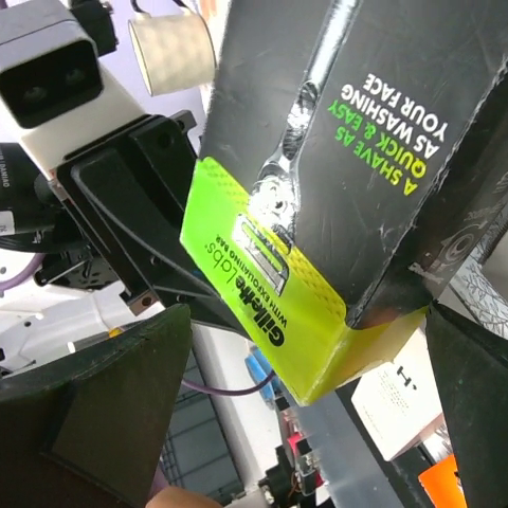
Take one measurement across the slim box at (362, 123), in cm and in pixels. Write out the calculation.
Physical size ≈ 10.3 cm
Edges: (226, 27), (493, 216)
Size in pixels = √((493 − 226)² + (216 − 27)²) = 327 px
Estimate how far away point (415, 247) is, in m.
0.108
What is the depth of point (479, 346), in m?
0.101
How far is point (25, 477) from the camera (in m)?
0.065
